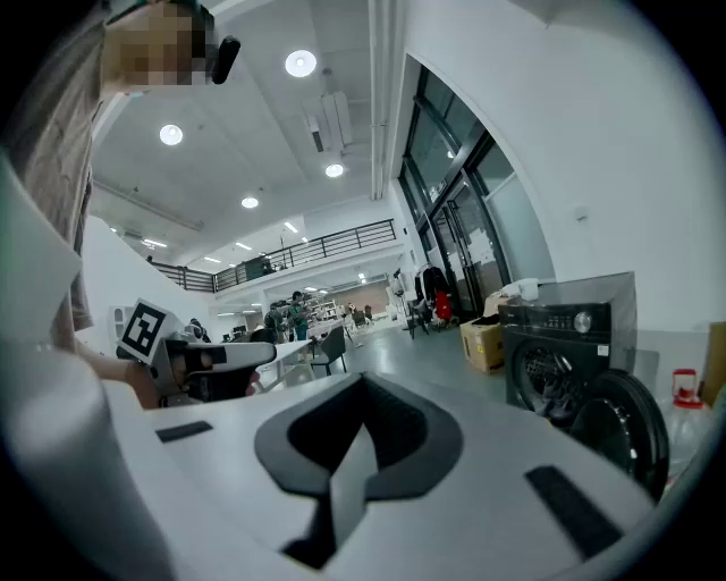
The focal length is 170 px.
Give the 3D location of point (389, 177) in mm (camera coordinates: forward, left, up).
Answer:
(4688, -875, 3409)

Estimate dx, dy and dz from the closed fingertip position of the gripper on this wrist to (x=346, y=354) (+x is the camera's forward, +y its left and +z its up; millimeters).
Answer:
(3564, 319, -1424)

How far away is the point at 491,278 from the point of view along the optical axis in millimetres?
2218

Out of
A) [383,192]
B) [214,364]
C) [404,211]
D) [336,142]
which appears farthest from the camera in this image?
[383,192]

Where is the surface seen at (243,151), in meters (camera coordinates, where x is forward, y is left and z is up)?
(3.046, 2.907, 3.386)

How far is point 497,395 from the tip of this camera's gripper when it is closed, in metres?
1.767

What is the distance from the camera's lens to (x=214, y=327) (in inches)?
202.60

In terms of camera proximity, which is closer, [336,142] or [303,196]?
[336,142]

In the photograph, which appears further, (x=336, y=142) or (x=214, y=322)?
(x=214, y=322)

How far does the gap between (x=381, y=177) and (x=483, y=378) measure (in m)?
5.631

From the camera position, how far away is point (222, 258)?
5.789 meters

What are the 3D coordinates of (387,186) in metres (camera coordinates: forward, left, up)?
(5.280, -0.890, 3.460)

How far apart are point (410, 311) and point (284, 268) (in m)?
4.440

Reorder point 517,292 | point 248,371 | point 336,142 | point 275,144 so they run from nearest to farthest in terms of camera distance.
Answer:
point 248,371 < point 517,292 < point 275,144 < point 336,142

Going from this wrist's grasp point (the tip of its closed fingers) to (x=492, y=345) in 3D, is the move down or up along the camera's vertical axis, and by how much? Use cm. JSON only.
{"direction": "down", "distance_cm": 51.8}

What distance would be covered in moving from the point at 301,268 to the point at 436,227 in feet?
13.889

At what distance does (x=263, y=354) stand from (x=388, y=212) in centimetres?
637.1

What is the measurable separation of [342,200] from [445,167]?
399.3 cm

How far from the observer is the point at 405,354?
281.7 cm

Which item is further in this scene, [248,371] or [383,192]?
[383,192]

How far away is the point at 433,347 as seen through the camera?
8.873ft

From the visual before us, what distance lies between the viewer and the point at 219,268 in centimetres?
585.0

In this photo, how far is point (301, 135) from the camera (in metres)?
3.198

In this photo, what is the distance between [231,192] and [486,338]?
671.2 cm

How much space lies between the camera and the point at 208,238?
16.956ft

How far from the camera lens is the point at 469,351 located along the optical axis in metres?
1.755

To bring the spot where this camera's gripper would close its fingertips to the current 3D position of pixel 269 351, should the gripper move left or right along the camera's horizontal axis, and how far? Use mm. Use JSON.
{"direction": "left", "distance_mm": 106}
